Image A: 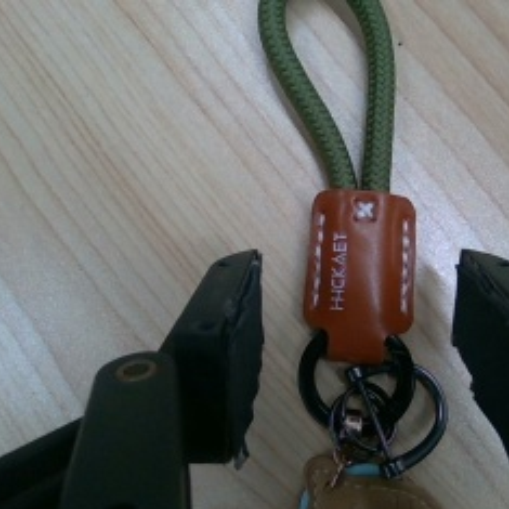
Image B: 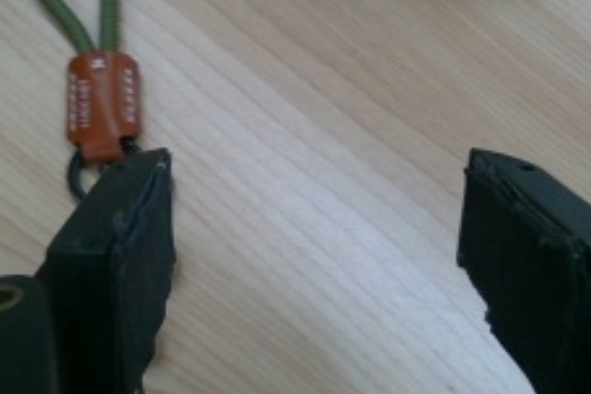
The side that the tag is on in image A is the right.
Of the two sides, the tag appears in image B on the left.
